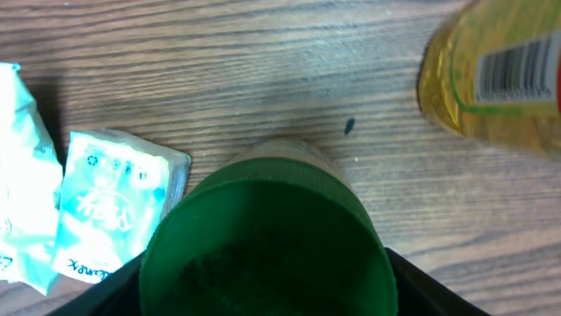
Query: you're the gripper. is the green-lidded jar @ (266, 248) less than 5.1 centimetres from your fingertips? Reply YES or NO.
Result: YES.
